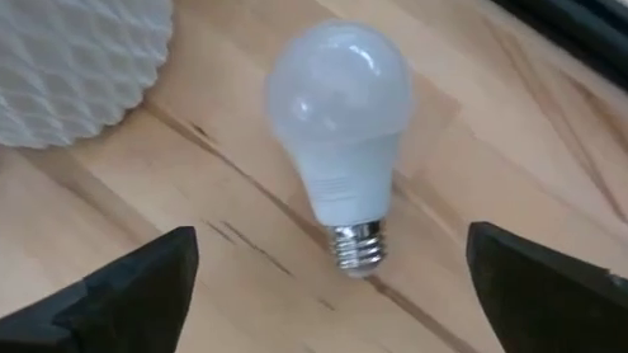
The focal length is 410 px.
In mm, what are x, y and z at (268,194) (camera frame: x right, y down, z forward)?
(-22, 9, 192)

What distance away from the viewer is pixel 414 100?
0.661 ft

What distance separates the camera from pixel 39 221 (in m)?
0.18

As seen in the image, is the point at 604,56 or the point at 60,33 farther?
the point at 604,56

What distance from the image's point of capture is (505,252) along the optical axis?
0.09 meters

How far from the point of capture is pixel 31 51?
0.411 feet

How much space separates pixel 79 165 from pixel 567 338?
0.20m

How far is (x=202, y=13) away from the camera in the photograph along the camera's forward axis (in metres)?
0.20

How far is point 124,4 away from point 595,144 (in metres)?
0.22

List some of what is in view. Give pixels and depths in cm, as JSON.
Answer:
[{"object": "cup", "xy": [17, 39], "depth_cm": 11.9}, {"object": "lightbulb", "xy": [339, 103], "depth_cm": 15.0}, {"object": "table", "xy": [269, 295], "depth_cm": 18.6}]

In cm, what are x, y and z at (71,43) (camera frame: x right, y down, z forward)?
(-8.2, -4.5, 13.5)

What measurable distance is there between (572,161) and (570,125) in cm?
1.8

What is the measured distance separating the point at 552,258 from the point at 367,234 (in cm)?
8.7

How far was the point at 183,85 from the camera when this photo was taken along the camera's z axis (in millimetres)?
196

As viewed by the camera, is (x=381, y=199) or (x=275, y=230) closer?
(x=381, y=199)

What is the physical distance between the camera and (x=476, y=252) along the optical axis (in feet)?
0.34

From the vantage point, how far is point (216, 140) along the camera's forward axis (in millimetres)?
194

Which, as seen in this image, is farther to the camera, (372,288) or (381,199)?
(372,288)
